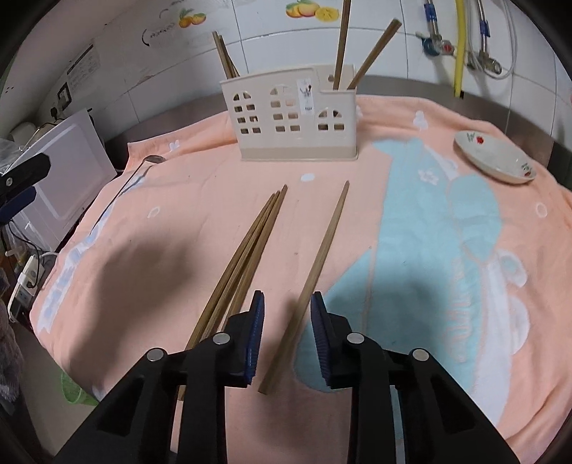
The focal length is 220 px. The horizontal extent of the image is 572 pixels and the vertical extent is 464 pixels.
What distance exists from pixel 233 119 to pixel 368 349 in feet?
1.134

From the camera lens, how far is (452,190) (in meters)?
0.225

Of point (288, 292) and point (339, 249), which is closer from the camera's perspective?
point (288, 292)

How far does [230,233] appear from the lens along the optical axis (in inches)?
9.07

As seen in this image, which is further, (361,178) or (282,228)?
(361,178)

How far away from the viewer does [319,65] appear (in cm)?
24.5

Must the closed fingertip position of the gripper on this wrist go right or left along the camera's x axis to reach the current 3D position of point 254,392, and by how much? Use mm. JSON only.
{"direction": "left", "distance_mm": 22}

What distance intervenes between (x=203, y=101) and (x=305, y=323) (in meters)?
0.471

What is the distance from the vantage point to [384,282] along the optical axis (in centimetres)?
16.3

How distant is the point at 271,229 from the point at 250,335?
0.151 metres

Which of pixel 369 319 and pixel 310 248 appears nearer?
pixel 369 319

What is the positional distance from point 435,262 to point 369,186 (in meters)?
0.127

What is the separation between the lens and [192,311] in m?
0.171

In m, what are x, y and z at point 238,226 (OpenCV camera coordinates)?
(-0.051, -0.018, 0.235)

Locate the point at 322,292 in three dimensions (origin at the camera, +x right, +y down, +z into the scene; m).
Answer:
(0.029, 0.039, 0.167)

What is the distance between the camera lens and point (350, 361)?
0.067 m

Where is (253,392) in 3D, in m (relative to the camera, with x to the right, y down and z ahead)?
(-0.021, 0.100, 0.121)

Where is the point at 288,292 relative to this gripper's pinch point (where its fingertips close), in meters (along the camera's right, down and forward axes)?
(0.001, 0.003, 0.042)

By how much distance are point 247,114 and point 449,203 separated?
0.301m

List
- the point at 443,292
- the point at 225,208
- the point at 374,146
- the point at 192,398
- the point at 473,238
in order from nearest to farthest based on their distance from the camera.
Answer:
the point at 192,398 → the point at 443,292 → the point at 473,238 → the point at 225,208 → the point at 374,146

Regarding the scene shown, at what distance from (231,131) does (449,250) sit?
420 mm

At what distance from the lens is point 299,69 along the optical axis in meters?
0.212

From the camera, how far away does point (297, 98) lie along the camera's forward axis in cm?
24.5

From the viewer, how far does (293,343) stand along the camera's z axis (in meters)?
0.142

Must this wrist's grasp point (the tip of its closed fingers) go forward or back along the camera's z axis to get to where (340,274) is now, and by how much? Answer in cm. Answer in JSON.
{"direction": "forward", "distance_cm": 4.6}

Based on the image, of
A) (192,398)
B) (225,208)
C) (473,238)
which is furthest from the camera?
(225,208)

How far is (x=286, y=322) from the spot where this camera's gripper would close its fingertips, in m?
0.033
